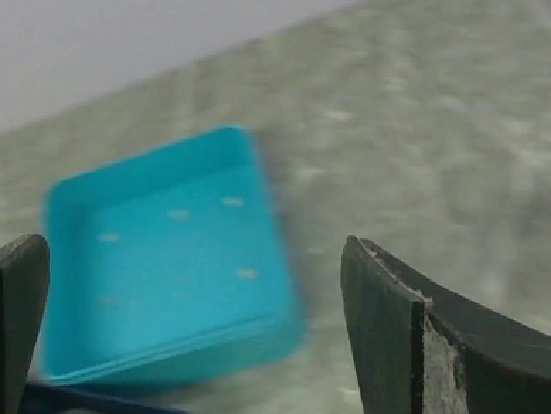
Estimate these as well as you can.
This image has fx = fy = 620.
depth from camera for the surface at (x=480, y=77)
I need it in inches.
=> Around 21.8 in
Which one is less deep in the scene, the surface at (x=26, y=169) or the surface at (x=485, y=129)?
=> The surface at (x=485, y=129)
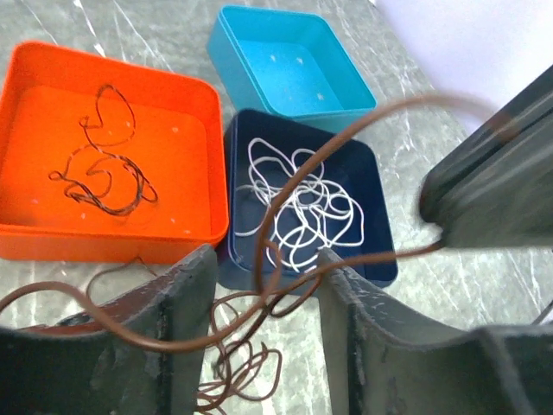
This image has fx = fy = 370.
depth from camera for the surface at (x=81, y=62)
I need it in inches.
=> Around 13.9 in
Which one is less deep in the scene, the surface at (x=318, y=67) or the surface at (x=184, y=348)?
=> The surface at (x=184, y=348)
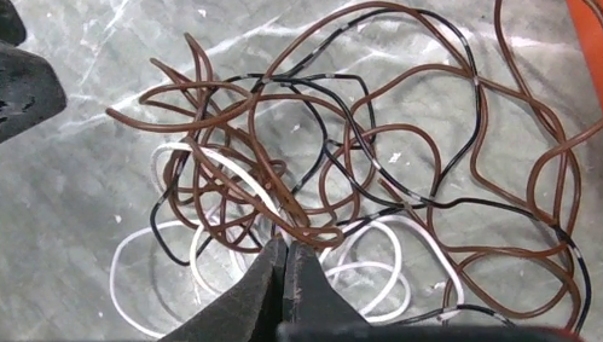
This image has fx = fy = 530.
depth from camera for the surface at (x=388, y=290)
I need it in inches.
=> Around 7.3 in
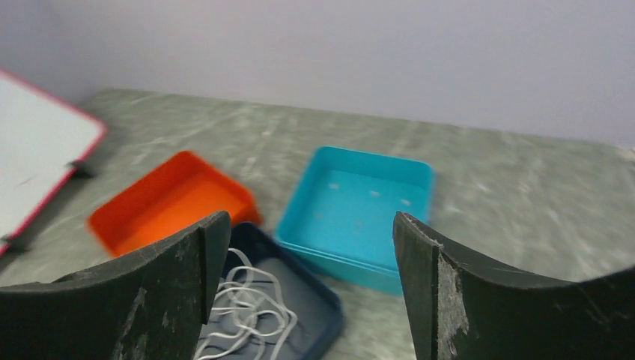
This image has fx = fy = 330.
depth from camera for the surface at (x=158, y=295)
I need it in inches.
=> Around 3.3 in
